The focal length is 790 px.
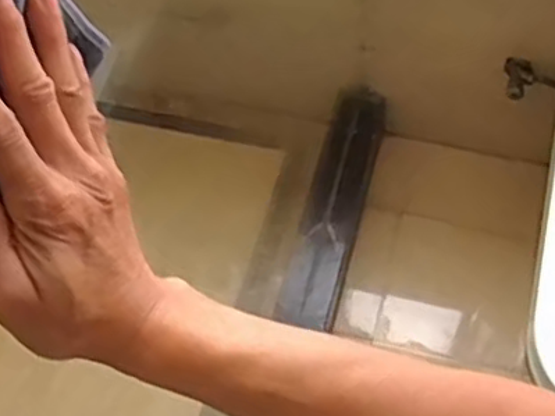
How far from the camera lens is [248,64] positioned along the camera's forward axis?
5.597ft

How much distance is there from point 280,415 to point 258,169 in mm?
1467

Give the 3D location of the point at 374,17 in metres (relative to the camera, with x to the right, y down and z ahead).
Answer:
(0.182, -0.355, 1.464)

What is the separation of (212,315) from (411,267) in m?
1.36

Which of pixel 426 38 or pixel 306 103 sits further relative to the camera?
pixel 306 103

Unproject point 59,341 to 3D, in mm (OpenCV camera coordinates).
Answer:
(-98, 60, 363)

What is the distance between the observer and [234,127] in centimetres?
190.2

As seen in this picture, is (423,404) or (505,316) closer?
(423,404)

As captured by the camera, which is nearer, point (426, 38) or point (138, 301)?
point (138, 301)

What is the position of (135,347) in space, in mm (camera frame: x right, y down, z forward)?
(-67, 66, 379)

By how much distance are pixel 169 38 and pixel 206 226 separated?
463mm

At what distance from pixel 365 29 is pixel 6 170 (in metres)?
1.25

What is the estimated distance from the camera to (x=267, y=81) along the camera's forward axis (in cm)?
174.4

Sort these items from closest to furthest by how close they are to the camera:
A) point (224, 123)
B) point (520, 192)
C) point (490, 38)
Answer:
point (490, 38) < point (520, 192) < point (224, 123)

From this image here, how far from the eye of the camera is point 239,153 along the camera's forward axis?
6.009 feet

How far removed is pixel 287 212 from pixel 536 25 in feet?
2.07

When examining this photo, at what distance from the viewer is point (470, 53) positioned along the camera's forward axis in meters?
1.48

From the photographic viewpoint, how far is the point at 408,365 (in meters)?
0.40

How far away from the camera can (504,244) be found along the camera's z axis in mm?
1659

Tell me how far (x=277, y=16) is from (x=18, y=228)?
127.4 cm

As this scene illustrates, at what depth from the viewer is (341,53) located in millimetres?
1597

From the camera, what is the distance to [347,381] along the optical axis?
385mm

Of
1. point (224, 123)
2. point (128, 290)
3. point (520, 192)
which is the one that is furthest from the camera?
point (224, 123)
